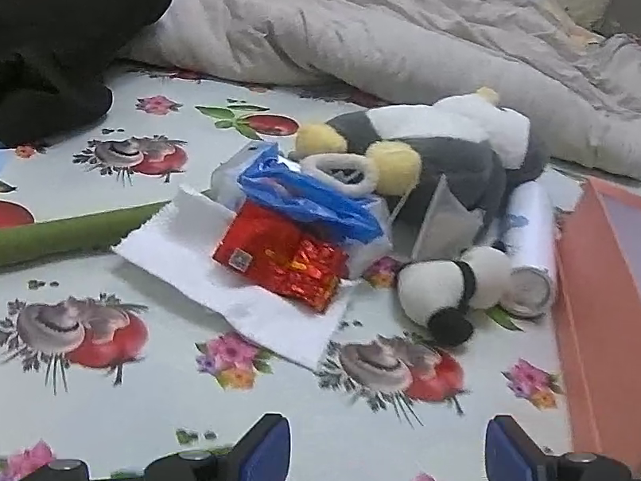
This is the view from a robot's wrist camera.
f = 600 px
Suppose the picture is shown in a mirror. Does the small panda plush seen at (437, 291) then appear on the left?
yes
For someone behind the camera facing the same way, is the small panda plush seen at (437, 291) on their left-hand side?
no
